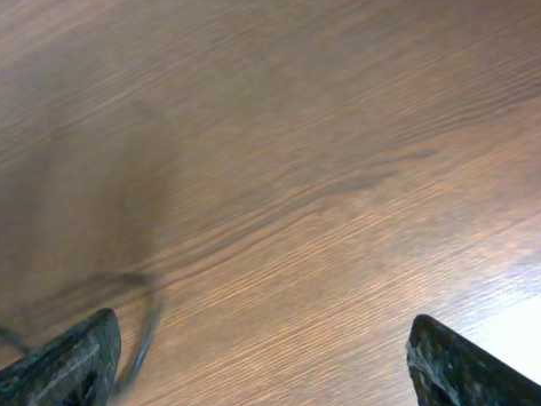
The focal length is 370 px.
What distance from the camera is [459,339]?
0.260 ft

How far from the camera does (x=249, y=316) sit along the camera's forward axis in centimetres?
28.5

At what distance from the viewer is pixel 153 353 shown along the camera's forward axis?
28.8cm

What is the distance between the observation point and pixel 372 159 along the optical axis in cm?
29.9

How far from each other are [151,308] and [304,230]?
0.137 metres

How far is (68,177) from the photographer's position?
0.329 m

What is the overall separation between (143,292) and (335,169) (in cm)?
18.4

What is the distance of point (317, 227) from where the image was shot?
29.4 cm

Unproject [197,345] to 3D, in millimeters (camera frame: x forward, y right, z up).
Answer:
(285, -56, -110)

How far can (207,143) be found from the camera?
319 millimetres

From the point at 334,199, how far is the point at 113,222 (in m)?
0.186

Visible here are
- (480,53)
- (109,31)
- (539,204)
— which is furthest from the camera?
(109,31)

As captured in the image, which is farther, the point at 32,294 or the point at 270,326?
the point at 32,294

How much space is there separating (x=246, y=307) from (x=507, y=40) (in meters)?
0.306

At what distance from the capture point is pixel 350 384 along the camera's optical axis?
267 mm

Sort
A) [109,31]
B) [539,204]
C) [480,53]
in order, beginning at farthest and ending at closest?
1. [109,31]
2. [480,53]
3. [539,204]

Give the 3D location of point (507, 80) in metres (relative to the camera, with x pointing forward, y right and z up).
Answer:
(0.300, 0.192, 0.100)

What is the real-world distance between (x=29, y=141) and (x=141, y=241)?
15.2 cm

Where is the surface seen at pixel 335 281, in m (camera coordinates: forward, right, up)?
(0.283, 0.049, -0.060)

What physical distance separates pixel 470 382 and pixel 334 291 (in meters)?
0.215

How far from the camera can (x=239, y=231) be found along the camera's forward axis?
300mm

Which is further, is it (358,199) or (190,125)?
(190,125)

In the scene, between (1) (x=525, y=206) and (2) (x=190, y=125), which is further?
(2) (x=190, y=125)
